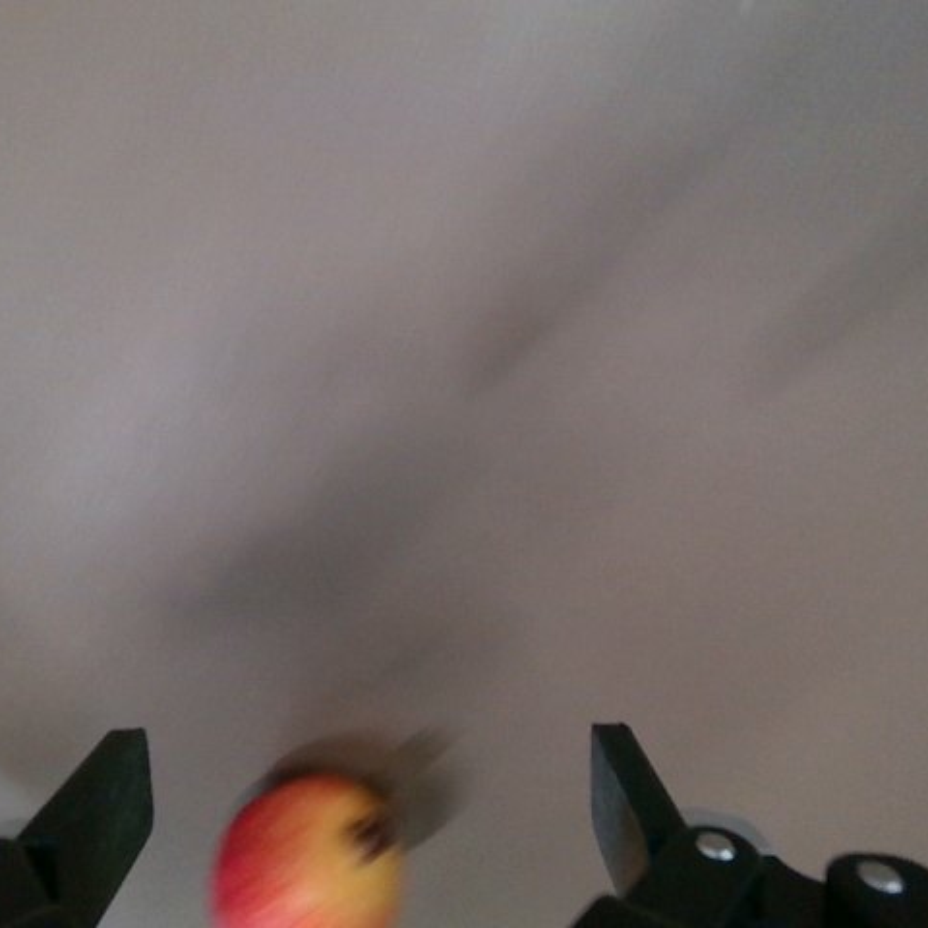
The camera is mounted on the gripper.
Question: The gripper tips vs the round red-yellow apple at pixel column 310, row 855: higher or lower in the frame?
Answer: higher

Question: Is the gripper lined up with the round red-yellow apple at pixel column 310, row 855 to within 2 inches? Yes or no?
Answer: no

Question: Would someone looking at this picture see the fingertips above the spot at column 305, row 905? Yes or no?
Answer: yes

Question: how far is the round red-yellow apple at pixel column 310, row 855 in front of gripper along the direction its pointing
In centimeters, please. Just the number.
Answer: 11.7

